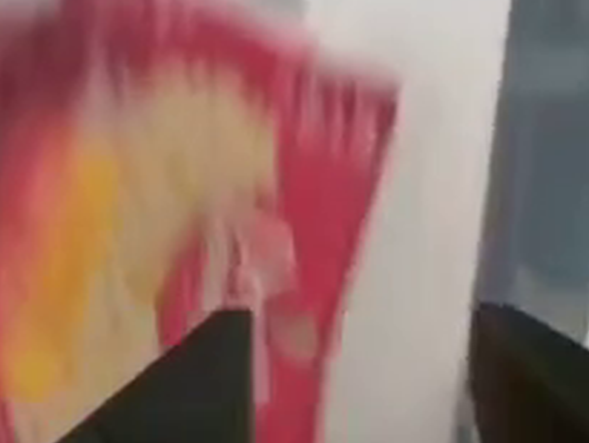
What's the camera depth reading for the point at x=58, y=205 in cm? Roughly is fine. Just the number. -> 27
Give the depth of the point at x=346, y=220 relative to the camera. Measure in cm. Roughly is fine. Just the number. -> 31
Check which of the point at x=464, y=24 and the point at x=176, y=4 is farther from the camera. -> point at x=464, y=24
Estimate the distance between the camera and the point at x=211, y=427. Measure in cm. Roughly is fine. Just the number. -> 8
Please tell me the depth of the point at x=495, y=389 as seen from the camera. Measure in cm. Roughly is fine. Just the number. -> 10
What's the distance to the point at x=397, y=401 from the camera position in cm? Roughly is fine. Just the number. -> 34
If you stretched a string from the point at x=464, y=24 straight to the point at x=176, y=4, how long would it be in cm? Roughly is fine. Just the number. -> 11
